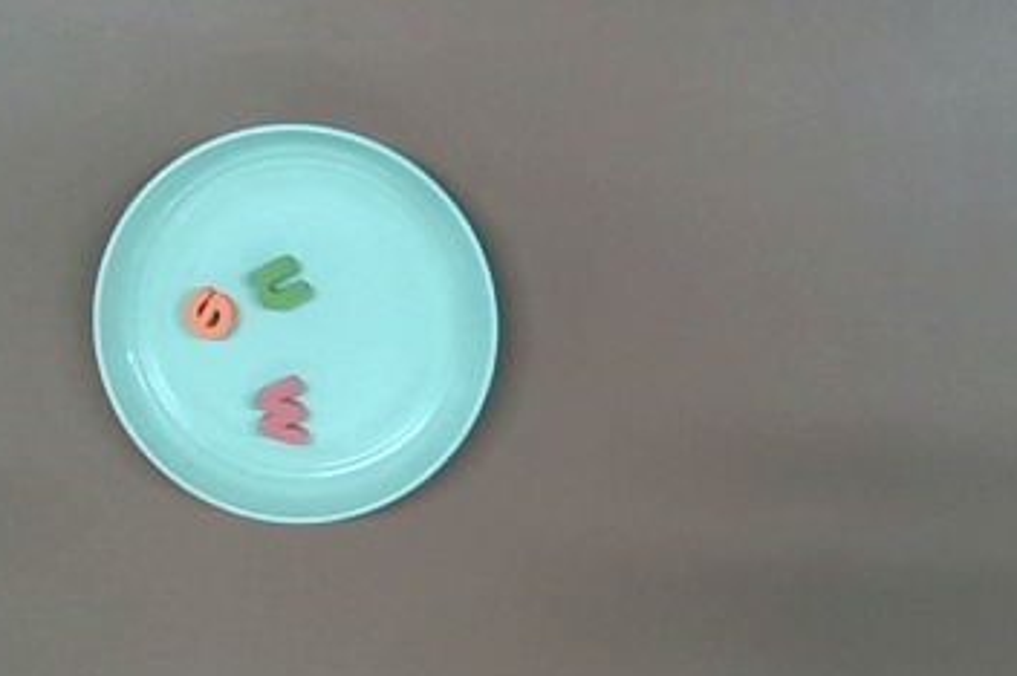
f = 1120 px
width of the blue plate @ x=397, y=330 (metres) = 0.198
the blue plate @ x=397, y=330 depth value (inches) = 22.4
